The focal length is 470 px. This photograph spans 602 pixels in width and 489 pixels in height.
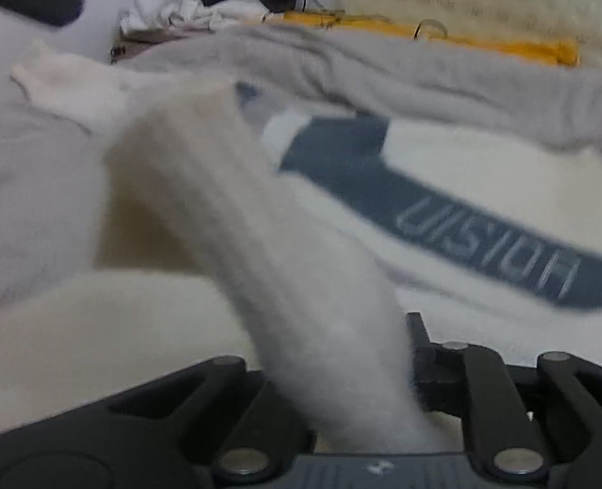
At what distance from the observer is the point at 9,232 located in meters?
0.326

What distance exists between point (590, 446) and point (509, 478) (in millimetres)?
13

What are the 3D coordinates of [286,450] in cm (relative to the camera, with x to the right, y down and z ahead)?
(-0.3, 2.9, 6.3)

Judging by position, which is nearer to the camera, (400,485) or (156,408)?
(400,485)

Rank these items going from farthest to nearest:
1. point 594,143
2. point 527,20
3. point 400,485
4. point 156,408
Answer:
point 527,20
point 594,143
point 156,408
point 400,485

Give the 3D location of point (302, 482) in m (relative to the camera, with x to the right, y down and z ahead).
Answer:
(-0.001, 0.031, 0.055)

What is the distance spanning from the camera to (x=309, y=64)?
668mm

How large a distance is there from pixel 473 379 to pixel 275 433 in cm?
3.8

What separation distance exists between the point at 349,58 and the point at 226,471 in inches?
27.85

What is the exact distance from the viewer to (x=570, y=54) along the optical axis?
0.744 metres

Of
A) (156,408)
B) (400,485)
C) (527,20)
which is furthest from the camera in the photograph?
(527,20)

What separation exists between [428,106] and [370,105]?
0.081m

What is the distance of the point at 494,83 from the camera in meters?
0.598

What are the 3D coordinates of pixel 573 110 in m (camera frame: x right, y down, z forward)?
(0.369, -0.184, 0.546)

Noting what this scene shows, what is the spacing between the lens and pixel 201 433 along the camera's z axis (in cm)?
7.2

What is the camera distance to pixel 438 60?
63.9 cm

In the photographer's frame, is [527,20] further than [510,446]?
Yes

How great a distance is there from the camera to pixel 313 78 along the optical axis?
25.47 inches

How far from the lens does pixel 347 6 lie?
3.376 feet

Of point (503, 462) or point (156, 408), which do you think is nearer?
point (503, 462)

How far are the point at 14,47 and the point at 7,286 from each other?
97.1 cm

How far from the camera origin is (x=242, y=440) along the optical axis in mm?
66
